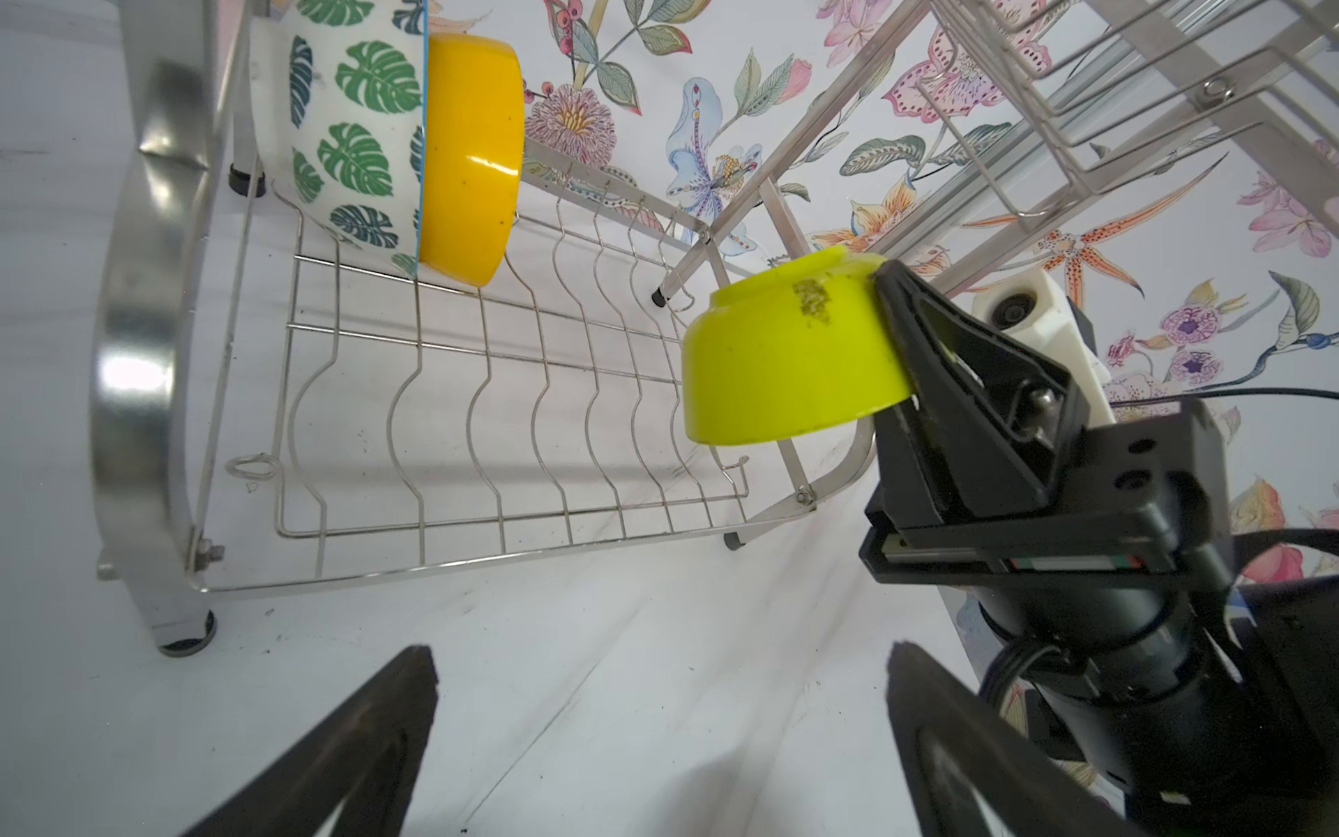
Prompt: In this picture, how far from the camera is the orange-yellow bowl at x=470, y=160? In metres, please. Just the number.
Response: 0.197

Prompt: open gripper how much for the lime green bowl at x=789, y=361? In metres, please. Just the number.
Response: 0.074

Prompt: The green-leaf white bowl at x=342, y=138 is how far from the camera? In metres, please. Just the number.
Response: 0.171

